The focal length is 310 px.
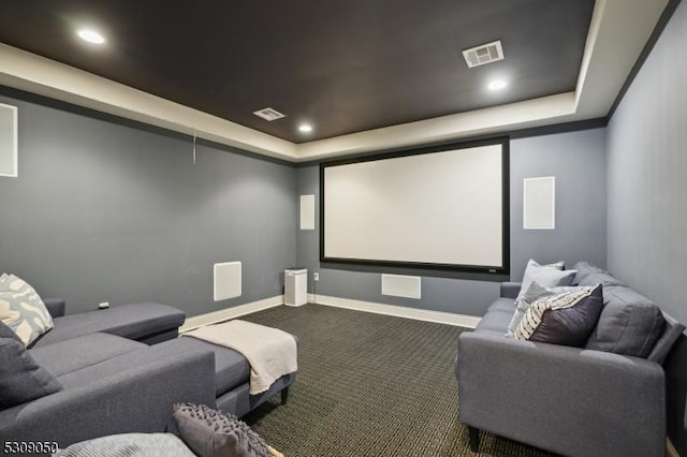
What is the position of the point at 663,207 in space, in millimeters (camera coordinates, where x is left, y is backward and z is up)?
(-1847, -1795, 121)

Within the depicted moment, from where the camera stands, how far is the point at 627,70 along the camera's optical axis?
2.38m

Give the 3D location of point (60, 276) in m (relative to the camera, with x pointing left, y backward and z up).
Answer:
(2.69, -2.96, -0.45)

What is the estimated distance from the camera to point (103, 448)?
3.18 feet

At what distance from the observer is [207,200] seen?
4254mm

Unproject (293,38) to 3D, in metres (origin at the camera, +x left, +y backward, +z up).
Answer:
(0.38, -2.37, 1.45)

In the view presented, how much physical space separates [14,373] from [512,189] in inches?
173

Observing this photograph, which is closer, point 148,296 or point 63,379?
point 63,379

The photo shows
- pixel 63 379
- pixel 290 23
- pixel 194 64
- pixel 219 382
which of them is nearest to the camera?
pixel 63 379

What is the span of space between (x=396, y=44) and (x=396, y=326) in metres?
3.24

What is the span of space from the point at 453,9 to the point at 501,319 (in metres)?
2.35

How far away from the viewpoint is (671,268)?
66.2 inches

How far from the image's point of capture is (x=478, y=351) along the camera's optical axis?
1750 mm

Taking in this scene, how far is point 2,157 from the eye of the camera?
263 centimetres

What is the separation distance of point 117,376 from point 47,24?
99.4 inches

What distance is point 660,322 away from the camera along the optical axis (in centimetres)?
147

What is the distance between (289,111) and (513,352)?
3.44 m

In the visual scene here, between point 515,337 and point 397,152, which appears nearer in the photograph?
point 515,337

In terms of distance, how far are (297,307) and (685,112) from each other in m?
4.75

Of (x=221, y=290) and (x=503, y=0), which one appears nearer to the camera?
(x=503, y=0)

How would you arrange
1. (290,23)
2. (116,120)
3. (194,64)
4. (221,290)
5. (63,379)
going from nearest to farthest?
(63,379)
(290,23)
(194,64)
(116,120)
(221,290)

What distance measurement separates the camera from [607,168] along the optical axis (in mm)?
3365

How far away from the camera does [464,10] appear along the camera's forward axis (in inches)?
81.6
